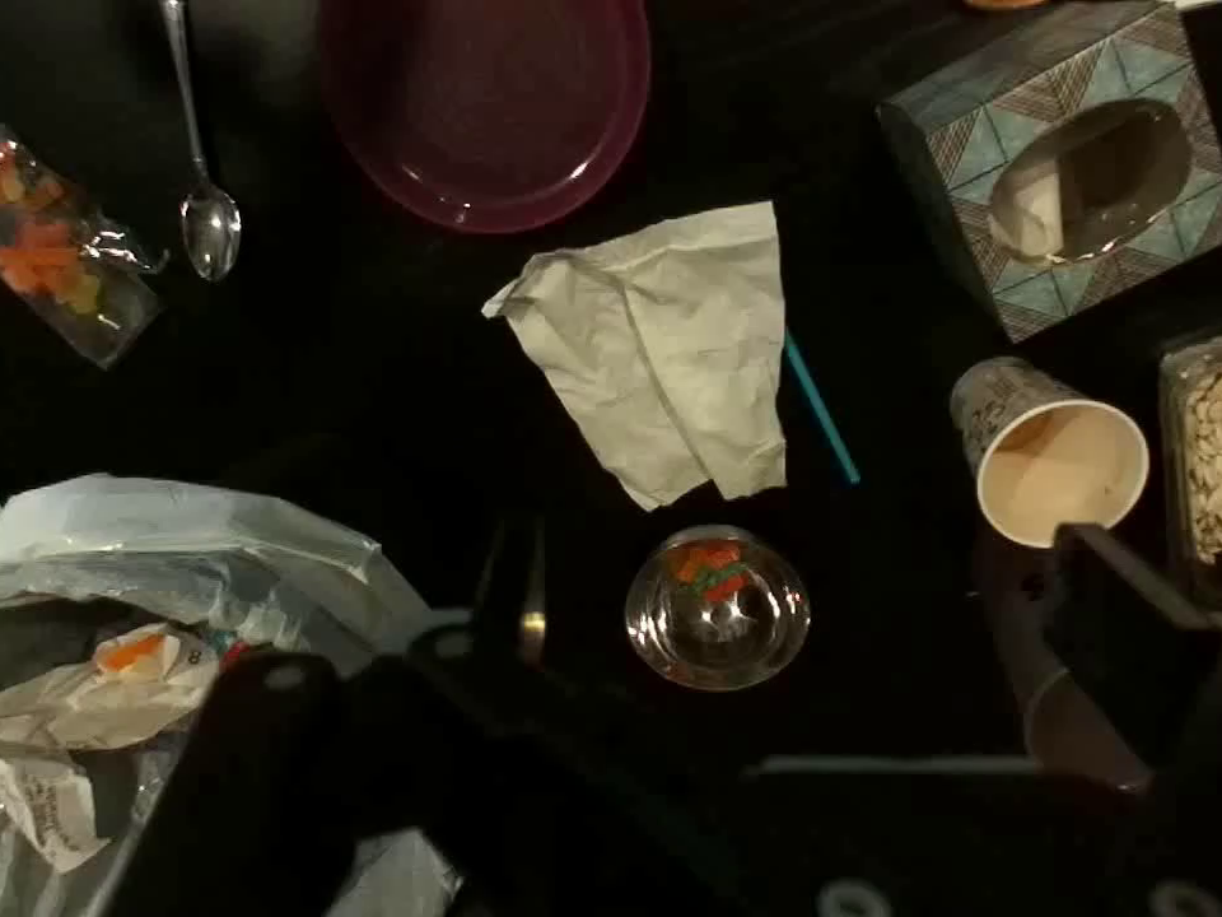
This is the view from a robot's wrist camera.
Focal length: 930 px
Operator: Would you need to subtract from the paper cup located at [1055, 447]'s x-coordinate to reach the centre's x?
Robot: yes
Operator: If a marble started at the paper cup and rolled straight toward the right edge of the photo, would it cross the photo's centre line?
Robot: no
